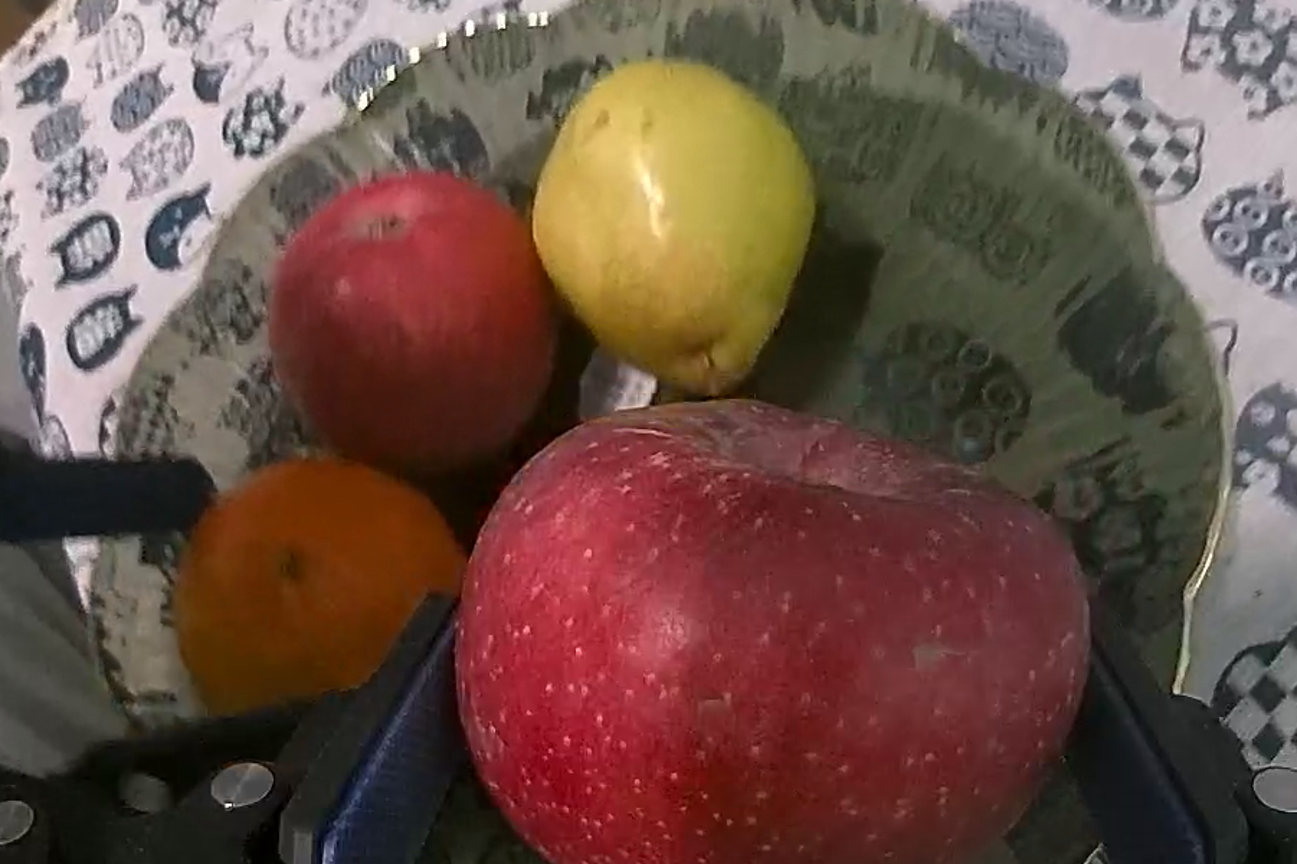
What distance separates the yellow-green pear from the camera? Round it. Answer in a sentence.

The camera is separated from the yellow-green pear by 7 inches.

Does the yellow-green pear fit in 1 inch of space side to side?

Nope

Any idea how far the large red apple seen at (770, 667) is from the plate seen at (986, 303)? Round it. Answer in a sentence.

The Euclidean distance from the large red apple seen at (770, 667) to the plate seen at (986, 303) measures 6 inches.

